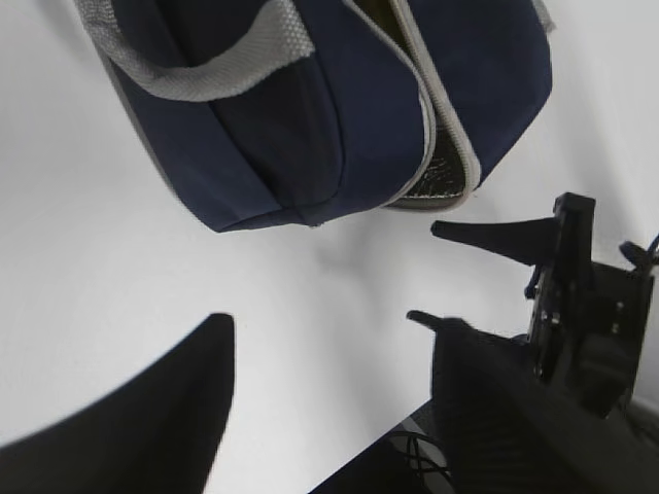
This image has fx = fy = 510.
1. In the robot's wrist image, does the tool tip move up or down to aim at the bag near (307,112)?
up
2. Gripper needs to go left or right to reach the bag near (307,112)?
left
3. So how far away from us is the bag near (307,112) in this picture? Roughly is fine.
18 cm
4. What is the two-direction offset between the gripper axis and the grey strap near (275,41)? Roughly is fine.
left 2 cm, up 7 cm
